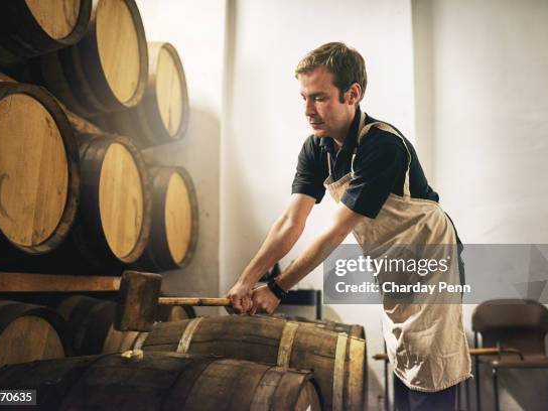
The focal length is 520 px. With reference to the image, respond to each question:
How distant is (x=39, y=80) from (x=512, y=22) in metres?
3.79

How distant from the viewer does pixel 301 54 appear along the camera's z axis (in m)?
4.48

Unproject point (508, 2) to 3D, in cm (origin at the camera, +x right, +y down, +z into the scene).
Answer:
(197, -171, 444)

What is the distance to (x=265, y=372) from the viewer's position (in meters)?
1.77

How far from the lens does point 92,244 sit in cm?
246

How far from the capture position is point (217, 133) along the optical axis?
4210 millimetres

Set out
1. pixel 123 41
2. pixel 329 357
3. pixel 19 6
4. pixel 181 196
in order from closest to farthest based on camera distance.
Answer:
pixel 19 6, pixel 329 357, pixel 123 41, pixel 181 196

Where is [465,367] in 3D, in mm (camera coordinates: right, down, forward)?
(785, 661, 2156)

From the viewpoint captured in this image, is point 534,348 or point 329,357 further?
point 534,348

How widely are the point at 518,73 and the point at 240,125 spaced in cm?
235

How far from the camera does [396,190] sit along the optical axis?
2164mm

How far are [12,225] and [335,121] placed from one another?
4.25ft

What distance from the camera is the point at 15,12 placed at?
184cm

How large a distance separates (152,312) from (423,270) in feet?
3.52

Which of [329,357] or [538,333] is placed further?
[538,333]

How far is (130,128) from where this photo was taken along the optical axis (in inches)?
134

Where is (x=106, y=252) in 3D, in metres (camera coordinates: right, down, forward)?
(-0.80, 0.22, 2.50)

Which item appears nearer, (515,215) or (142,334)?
(142,334)

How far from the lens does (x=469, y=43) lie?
177 inches

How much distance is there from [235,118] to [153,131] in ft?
3.89

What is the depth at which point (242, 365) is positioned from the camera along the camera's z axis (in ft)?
5.98

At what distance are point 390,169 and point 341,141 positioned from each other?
0.34m

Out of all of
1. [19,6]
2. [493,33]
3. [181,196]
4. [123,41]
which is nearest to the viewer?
[19,6]
